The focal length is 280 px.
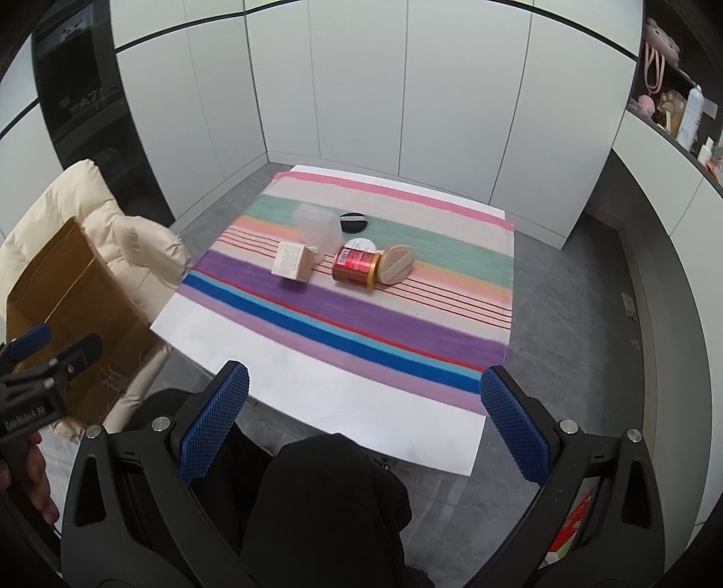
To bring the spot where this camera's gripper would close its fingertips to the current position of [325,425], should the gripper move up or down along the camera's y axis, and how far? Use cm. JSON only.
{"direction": "down", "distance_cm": 13.7}

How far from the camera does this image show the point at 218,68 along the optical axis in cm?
95.2

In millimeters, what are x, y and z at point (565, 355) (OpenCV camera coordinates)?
(766, 267, 826)

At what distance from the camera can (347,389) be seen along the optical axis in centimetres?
34.1

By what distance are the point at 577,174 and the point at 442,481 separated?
1246 mm

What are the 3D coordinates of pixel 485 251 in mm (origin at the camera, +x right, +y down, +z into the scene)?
(233, -63, 488)

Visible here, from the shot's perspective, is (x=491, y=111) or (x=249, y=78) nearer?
(x=491, y=111)

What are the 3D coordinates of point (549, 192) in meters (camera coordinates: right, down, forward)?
(0.822, -0.407, 0.978)

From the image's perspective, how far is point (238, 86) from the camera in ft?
3.708

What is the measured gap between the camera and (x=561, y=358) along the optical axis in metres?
0.820

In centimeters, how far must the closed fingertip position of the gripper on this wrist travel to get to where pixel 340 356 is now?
24.8

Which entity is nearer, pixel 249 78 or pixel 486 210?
pixel 486 210

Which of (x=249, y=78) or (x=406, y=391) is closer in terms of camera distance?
(x=406, y=391)

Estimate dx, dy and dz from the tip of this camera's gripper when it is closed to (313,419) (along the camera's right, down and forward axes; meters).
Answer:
(-0.062, 0.131, 0.186)

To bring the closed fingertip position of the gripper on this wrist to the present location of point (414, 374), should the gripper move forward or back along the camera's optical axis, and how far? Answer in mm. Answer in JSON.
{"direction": "forward", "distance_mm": 222}

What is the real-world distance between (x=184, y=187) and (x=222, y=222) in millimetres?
294

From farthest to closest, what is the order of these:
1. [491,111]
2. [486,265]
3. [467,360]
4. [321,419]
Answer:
[491,111]
[486,265]
[467,360]
[321,419]

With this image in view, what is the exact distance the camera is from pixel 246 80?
45.21 inches

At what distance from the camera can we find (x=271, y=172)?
1548mm

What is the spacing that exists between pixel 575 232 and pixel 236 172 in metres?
2.021

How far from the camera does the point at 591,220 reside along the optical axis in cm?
131.5

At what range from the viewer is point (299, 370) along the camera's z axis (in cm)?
35.6

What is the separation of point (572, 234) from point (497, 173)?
64.7cm

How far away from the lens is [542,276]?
41.46 inches

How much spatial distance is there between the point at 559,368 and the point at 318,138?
1.564m

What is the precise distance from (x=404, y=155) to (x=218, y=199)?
1048mm

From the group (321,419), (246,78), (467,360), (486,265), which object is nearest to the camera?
(321,419)
